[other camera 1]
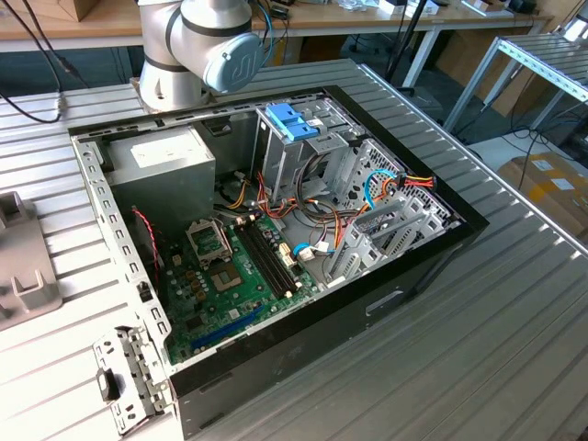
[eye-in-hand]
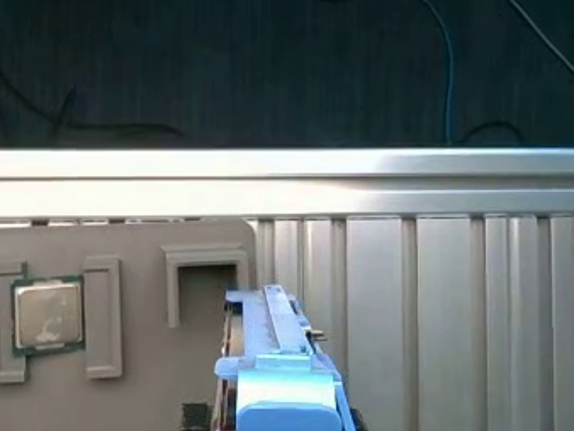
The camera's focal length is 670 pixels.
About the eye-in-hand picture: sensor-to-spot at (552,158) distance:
38.7 cm
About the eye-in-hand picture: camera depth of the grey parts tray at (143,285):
34.3 cm
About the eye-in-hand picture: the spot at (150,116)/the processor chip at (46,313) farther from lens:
The spot at (150,116)
